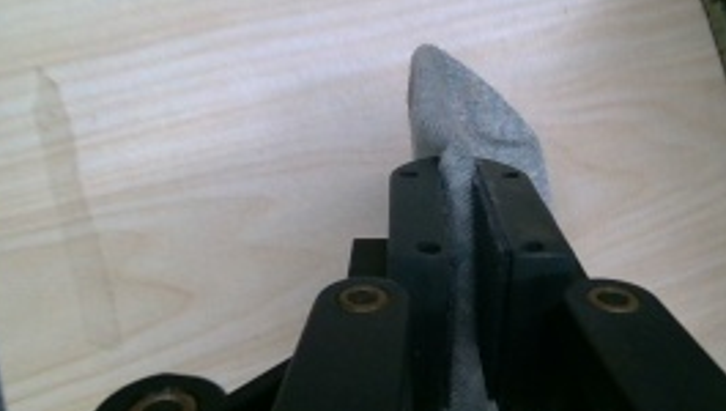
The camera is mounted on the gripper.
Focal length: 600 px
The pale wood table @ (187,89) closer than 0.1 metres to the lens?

Nope

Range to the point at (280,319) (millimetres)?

183 millimetres

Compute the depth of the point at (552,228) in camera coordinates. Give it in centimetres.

8.9 centimetres

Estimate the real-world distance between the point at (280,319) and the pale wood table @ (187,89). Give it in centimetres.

7.8 centimetres

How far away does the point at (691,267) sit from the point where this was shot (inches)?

7.1 inches

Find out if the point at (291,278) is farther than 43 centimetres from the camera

Nope

